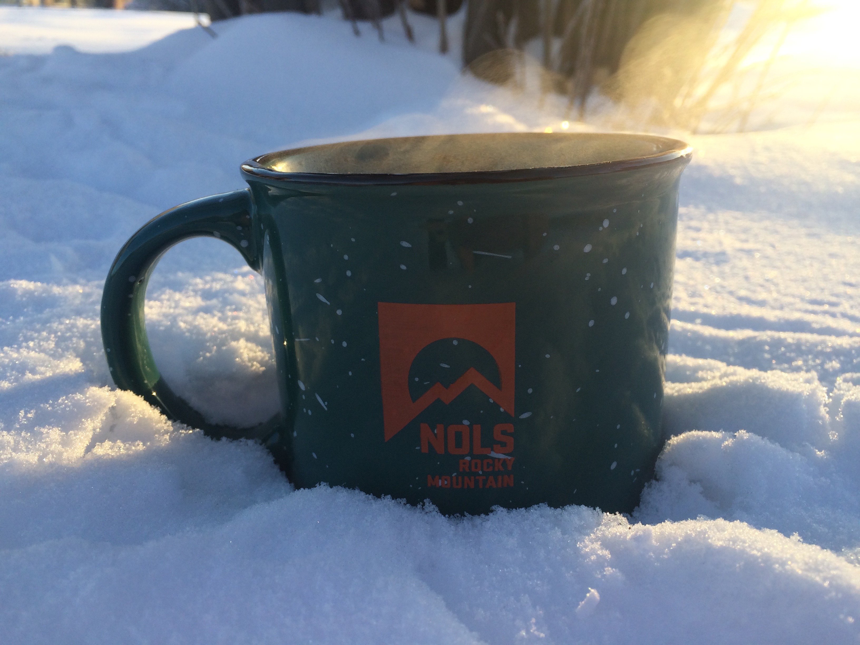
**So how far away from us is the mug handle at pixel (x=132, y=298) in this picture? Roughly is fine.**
23 cm.

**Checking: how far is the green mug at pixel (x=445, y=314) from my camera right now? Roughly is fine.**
19 cm.

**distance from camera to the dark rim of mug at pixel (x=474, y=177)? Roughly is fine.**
18 cm.

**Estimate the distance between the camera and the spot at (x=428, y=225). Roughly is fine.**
18 cm.

